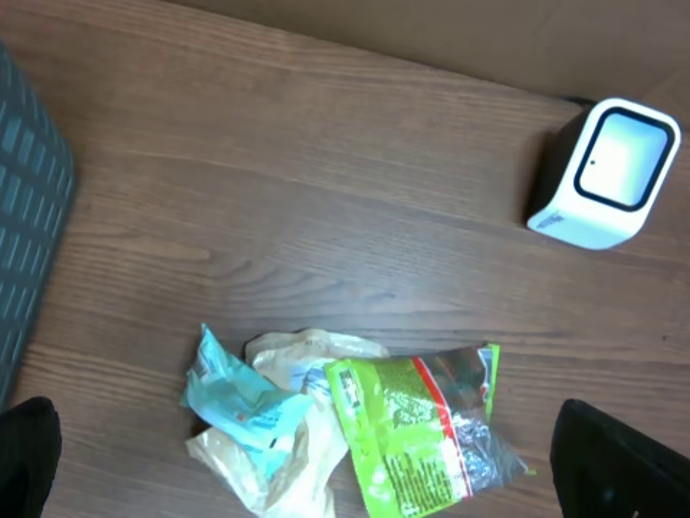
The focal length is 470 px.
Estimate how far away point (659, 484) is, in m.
0.07
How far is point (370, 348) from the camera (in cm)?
45.1
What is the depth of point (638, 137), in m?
0.42
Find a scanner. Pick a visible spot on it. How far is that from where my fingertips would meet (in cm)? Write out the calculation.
Where the fingertips would meet: pixel (295, 425), depth ~ 9.5 cm
Scanner: pixel (607, 170), depth ~ 42.7 cm
Ahead = object depth - fingertip depth = 42.7 - 9.5 = 33.2 cm
Right of the fingertips ~ 28.4 cm
Down from the fingertips ~ -11.7 cm
Distance = sqrt(ahead**2 + right**2 + down**2) = sqrt(33.2**2 + 28.4**2 + (-11.7)**2) = 45.2 cm
